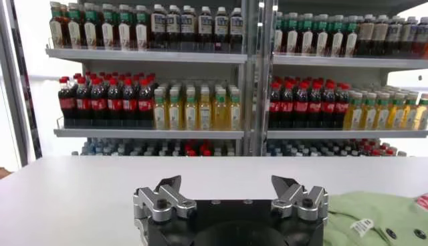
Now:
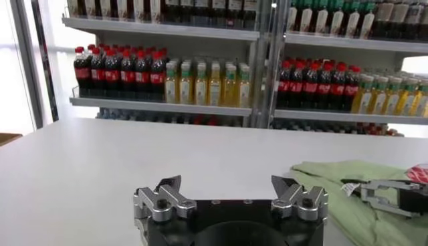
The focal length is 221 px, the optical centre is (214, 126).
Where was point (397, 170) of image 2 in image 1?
[405, 199]
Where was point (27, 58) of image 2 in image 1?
[12, 90]
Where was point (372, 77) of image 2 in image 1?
[361, 93]
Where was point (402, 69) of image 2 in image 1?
[388, 84]
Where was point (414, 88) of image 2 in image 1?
[402, 102]
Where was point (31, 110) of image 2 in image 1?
[15, 141]
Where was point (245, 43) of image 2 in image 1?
[234, 66]
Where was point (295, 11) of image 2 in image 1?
[281, 33]
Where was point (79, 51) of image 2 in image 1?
[64, 81]
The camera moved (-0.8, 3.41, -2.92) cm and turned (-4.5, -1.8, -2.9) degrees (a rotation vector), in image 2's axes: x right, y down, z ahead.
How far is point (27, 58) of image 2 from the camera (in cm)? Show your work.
In image 1: (12, 90)
Lens distortion: small
Without the rotation = (12, 90) rotated by (4.5, 1.8, 2.9) degrees = (23, 63)
Disparity in y = 63 − 58 = 5 px, too small to triangulate
Depth by eye ≈ 164.2 cm
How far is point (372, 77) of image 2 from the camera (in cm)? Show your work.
In image 1: (361, 93)
Lens distortion: small
Without the rotation = (361, 93) rotated by (4.5, 1.8, 2.9) degrees = (375, 82)
Disparity in y = 82 − 77 = 5 px, too small to triangulate
Depth by eye ≈ 109.3 cm
